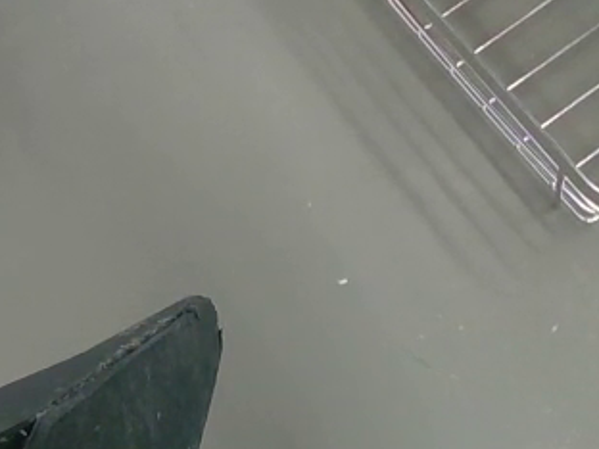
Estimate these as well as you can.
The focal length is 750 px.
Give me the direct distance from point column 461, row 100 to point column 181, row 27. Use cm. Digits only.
18.0
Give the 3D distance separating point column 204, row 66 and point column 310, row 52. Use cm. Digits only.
6.5
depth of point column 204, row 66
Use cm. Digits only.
47.3
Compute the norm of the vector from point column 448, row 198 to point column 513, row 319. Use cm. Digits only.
7.8
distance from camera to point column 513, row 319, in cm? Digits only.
40.1
